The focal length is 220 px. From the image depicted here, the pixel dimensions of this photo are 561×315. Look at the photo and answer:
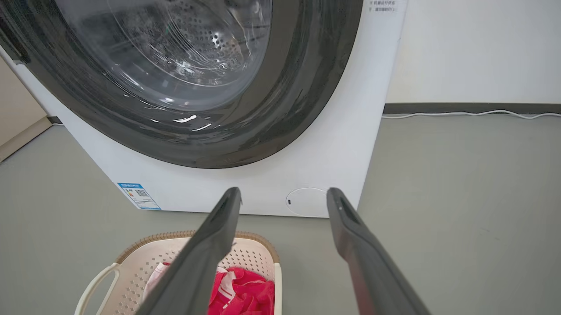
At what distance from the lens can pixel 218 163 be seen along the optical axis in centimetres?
39.8

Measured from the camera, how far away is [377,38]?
25.4 centimetres

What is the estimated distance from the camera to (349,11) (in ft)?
0.71

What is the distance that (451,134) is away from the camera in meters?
0.72

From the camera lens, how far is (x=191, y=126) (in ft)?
1.15

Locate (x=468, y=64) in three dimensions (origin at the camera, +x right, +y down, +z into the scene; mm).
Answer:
(659, -389, 709)

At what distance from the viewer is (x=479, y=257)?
0.41 metres

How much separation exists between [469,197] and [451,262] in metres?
0.21

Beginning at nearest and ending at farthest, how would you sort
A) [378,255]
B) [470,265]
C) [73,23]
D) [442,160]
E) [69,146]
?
[378,255] → [73,23] → [470,265] → [442,160] → [69,146]

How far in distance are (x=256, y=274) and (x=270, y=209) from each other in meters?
0.16

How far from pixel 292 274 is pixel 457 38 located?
0.89 metres

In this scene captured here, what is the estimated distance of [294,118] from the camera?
320mm

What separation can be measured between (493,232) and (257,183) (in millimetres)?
527

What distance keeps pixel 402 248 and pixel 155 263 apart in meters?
0.50

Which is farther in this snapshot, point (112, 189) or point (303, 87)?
point (112, 189)

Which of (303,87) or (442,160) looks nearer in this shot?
(303,87)

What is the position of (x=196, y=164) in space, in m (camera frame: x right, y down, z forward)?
(-0.157, -0.020, 0.403)

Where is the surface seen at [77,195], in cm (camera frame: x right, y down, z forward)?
(-69.7, 6.9, 71.4)

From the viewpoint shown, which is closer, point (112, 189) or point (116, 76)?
point (116, 76)

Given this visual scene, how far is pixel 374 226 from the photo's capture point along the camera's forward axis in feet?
1.63

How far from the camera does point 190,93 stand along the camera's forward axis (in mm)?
343

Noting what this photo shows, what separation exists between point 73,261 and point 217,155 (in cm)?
50.9

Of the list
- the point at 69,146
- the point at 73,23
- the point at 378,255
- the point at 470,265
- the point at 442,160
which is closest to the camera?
the point at 378,255
